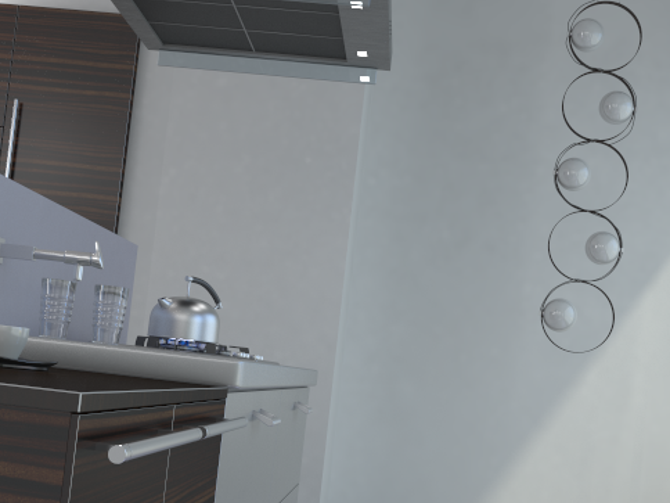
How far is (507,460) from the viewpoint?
6.48 metres

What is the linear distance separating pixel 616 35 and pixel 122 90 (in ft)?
8.80

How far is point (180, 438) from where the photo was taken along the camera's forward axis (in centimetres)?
159

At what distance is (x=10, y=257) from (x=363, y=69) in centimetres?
188

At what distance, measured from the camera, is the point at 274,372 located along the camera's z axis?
9.65ft

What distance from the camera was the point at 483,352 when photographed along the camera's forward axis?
654cm

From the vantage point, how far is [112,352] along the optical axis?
2.35 meters

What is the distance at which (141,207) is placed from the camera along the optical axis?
5.84 meters

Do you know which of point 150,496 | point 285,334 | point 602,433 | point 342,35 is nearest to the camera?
point 150,496

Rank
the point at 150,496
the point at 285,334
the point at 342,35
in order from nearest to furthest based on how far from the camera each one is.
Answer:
the point at 150,496, the point at 342,35, the point at 285,334

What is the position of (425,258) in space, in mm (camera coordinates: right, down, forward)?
(485, 39, 6615)

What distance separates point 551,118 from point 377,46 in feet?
8.59

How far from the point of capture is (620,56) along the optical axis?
6672 millimetres

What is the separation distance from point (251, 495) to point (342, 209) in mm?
2980

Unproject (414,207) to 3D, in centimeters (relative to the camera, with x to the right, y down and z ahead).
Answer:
(43, -24, 665)

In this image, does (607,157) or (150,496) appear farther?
(607,157)

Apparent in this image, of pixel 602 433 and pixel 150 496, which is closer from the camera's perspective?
pixel 150 496

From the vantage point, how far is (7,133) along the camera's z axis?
585 centimetres

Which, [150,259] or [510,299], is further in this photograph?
[510,299]

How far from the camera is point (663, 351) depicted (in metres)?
6.50

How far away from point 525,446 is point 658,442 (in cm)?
69

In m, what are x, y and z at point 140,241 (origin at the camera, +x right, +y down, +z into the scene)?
(-0.93, -0.05, 5.82)

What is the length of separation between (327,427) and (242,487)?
2.96 metres
